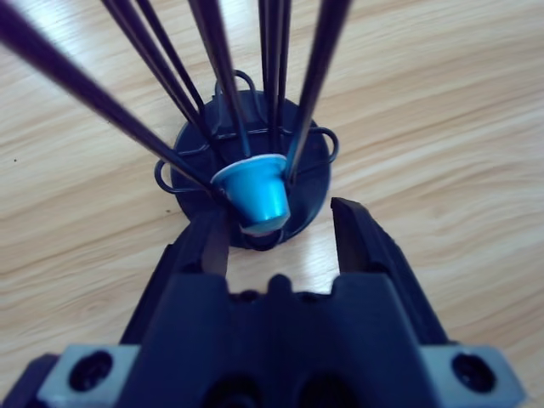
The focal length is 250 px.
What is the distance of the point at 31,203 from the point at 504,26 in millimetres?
396

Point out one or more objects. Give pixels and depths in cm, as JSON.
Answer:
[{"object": "blue capsule", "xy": [259, 192], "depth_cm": 10.7}, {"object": "black capsule holder", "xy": [309, 173], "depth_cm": 17.7}]

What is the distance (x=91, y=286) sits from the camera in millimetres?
175

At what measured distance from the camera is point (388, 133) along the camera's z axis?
189mm

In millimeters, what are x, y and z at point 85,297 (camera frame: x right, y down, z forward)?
(-135, 57, 174)

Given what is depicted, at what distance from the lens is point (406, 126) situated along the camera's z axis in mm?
190

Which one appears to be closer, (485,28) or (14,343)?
(14,343)

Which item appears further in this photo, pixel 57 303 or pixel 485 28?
pixel 485 28

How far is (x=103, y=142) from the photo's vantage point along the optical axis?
0.182m

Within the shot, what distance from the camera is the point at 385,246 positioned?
3.06 inches

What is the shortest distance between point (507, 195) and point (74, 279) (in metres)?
0.321

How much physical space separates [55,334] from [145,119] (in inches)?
6.47

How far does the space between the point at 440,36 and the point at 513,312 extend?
0.218 meters

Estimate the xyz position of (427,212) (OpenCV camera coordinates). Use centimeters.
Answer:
(10.9, -0.2, 18.5)

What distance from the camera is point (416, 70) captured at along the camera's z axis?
194mm

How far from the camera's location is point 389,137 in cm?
18.9

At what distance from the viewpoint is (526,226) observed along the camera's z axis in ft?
0.612
